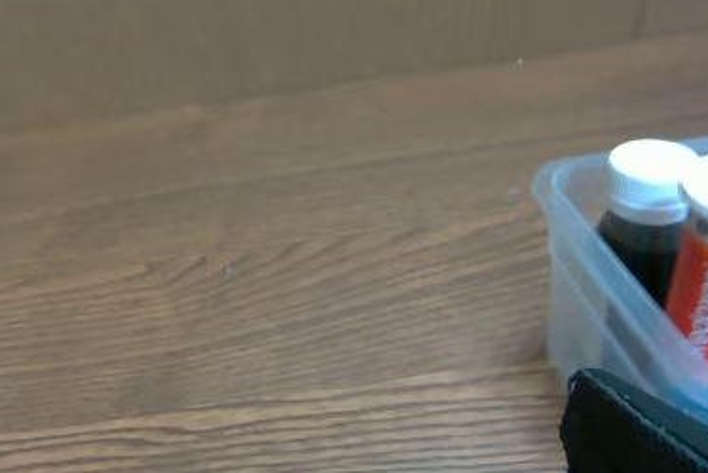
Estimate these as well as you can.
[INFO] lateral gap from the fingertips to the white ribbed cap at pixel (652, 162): 14 centimeters to the right
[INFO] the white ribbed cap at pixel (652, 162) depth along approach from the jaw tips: 13 centimeters
